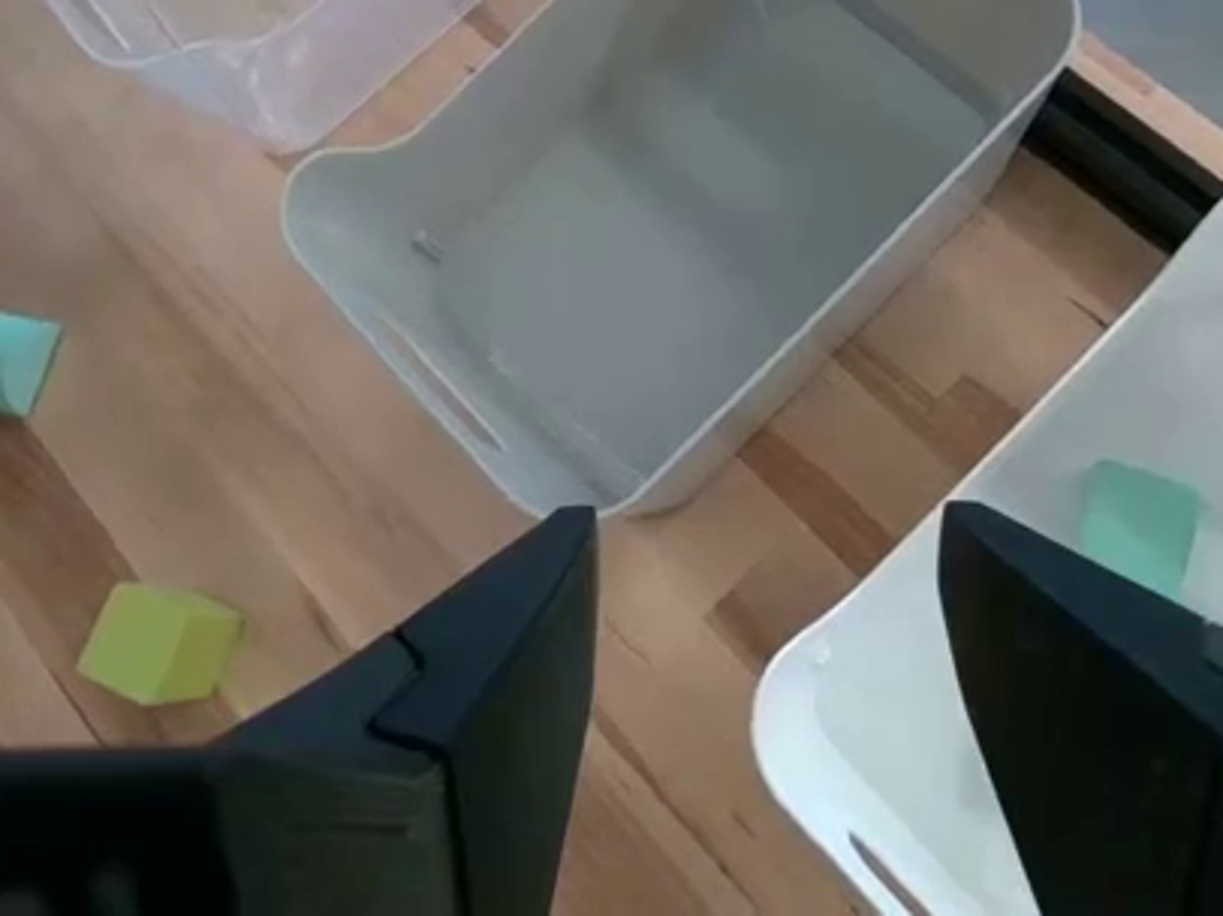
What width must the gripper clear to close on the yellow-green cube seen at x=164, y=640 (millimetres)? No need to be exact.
about 41 millimetres
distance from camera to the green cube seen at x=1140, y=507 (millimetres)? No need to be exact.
about 279 millimetres
